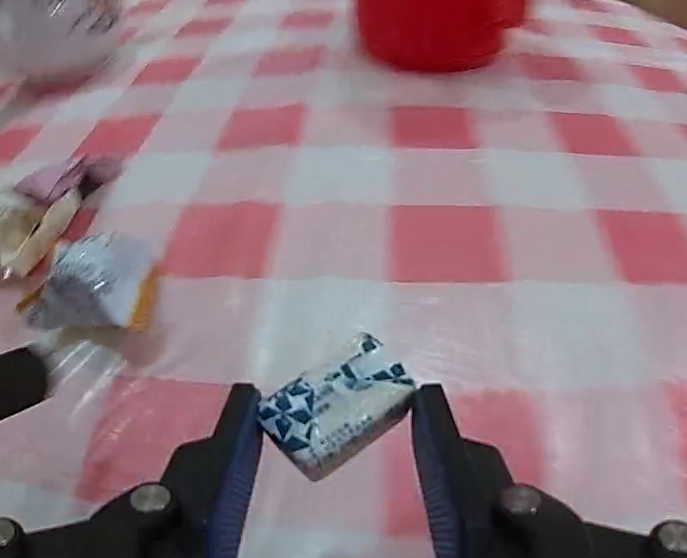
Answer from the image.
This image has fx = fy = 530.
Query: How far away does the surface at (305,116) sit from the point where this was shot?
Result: 34.3 centimeters
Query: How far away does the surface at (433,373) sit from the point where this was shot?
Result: 19.7 centimeters
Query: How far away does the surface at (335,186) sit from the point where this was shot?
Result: 28.5 centimeters
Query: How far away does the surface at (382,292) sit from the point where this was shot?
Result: 22.8 centimeters
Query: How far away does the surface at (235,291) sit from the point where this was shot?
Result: 23.2 centimeters
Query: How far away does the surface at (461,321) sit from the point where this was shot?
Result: 21.4 centimeters
